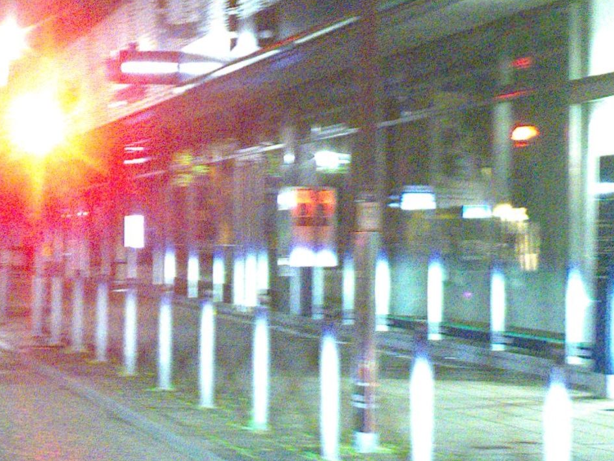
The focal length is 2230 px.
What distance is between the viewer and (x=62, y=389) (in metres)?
20.7

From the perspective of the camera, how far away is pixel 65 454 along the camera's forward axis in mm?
14885

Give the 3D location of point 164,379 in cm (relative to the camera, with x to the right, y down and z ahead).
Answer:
(-131, 135, 2043)

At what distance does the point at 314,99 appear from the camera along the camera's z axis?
30.8m

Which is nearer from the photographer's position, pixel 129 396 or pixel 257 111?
pixel 129 396

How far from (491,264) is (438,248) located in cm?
126

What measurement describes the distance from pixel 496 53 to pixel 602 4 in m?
5.30

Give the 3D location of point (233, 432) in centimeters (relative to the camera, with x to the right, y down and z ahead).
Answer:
(-50, 138, 1535)

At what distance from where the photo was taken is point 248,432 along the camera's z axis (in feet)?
50.3

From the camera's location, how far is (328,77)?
29.0 m

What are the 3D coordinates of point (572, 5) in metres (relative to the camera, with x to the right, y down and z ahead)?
(2.44, -2.05, 20.41)

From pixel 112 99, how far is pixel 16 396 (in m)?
21.6

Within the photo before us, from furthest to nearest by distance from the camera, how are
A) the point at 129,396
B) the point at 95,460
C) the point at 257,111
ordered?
the point at 257,111 → the point at 129,396 → the point at 95,460

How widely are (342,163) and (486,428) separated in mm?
14333

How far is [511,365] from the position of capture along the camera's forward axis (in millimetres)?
22278

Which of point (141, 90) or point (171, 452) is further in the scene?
point (141, 90)

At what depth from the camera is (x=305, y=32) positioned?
24.0 m

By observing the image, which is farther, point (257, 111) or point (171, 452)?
point (257, 111)

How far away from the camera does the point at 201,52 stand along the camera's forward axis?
3052 cm

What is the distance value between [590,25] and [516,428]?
541 centimetres

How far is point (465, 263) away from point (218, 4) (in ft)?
24.1

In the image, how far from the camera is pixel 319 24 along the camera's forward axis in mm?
23321

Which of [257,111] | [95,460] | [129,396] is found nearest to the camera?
[95,460]
